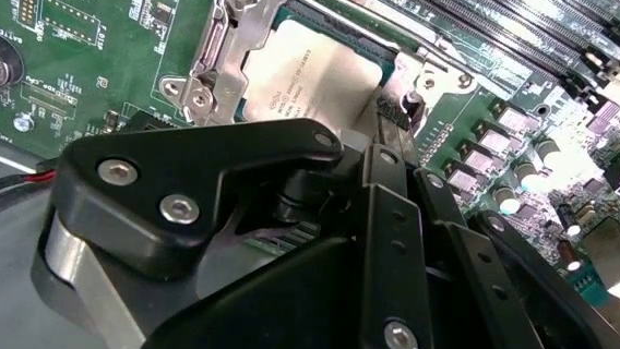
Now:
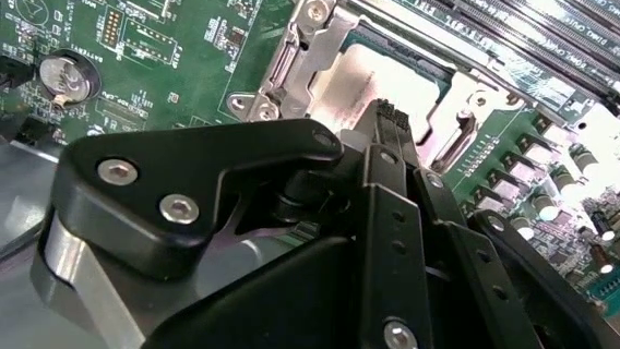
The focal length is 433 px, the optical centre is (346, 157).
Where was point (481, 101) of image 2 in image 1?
[430, 84]
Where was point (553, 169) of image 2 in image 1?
[514, 159]
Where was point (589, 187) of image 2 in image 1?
[554, 177]
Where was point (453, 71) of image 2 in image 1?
[397, 50]
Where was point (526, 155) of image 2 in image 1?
[482, 143]
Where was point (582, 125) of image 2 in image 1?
[542, 110]
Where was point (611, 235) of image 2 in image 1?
[577, 229]
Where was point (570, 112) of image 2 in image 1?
[528, 96]
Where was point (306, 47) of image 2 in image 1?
[236, 24]
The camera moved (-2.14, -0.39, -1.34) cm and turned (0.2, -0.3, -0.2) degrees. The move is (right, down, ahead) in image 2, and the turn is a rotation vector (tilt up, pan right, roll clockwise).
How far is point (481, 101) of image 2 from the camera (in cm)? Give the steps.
In image 1: (430, 84)
Lens distortion: small
Without the rotation = (430, 84) rotated by (-0.2, 0.3, 0.2) degrees = (433, 86)
Shift in x = 433 - 481 = -48 px
Pixels from centre = 433 - 346 = 87 px
Depth = (focal length * move right - pixels from centre * move ahead) / shift = (433 * (-2.14) - 87 * (-1.34)) / (-48) = (-926.62 - (-116.58)) / (-48) = -810.04 / (-48) = 16.9 cm
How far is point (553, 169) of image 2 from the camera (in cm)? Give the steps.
In image 1: (514, 159)
Lens distortion: small
Without the rotation = (514, 159) rotated by (-0.2, 0.3, 0.2) degrees = (517, 161)
Shift in x = 517 - 553 = -36 px
Pixels from centre = 517 - 346 = 171 px
Depth = (focal length * move right - pixels from centre * move ahead) / shift = (433 * (-2.14) - 171 * (-1.34)) / (-36) = (-926.62 - (-229.14)) / (-36) = -697.48 / (-36) = 19.4 cm
